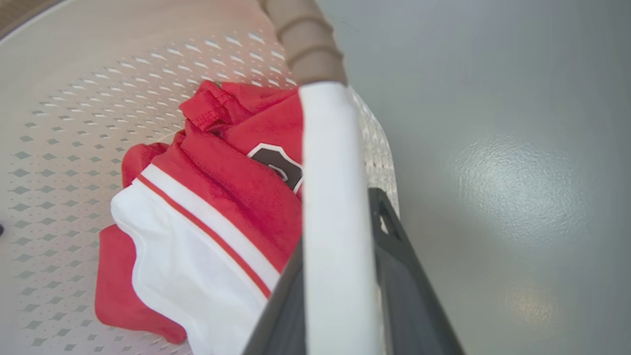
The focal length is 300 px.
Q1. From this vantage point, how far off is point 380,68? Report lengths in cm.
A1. 21.2 cm

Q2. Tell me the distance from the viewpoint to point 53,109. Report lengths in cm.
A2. 19.6 cm

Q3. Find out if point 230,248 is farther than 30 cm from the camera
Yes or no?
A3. no

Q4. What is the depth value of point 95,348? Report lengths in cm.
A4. 21.3 cm

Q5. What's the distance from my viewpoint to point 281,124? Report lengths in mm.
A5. 168 mm

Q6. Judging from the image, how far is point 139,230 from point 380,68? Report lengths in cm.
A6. 18.7 cm

